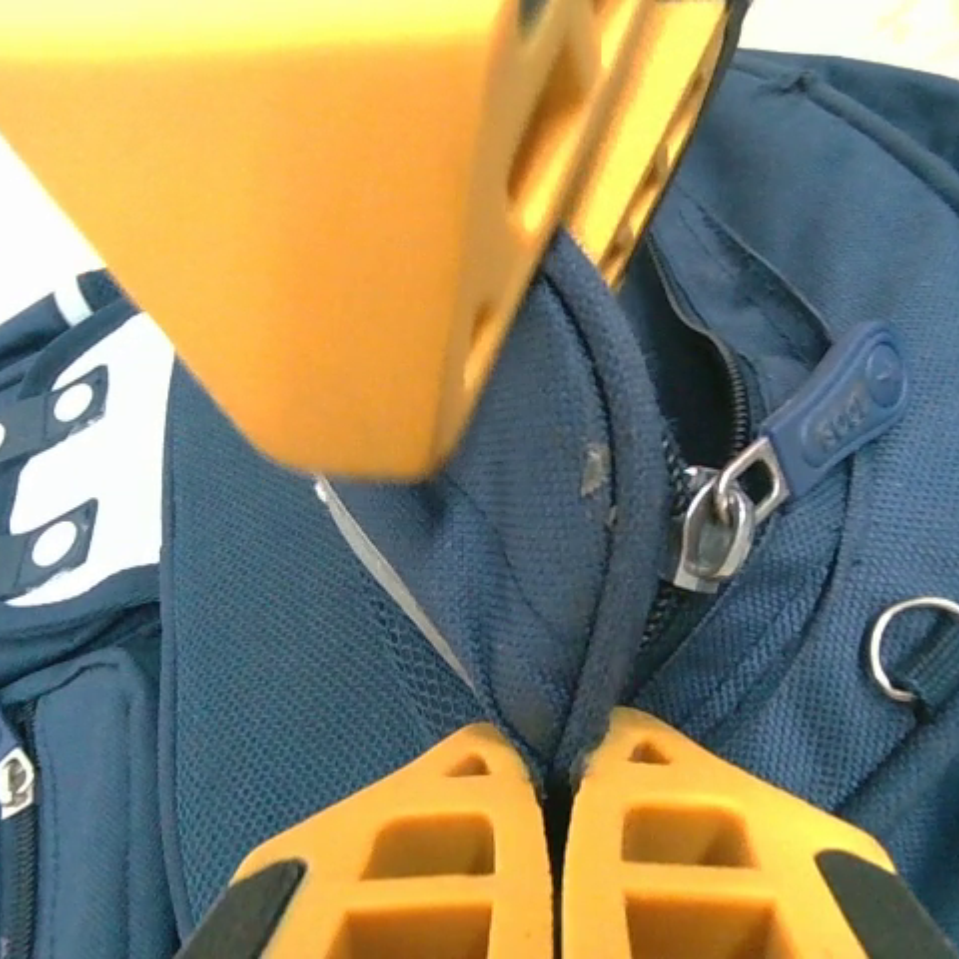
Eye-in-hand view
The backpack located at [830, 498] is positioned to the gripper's right.
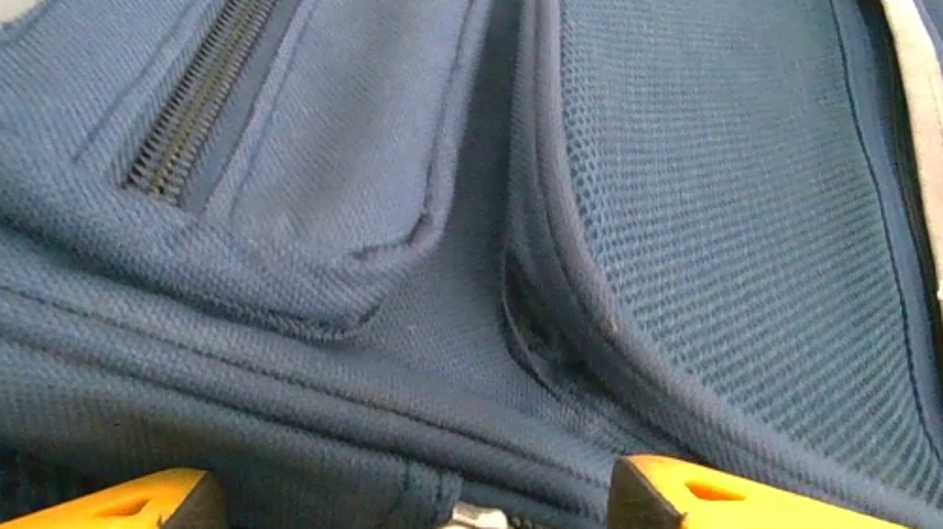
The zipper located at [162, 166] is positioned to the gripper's left.
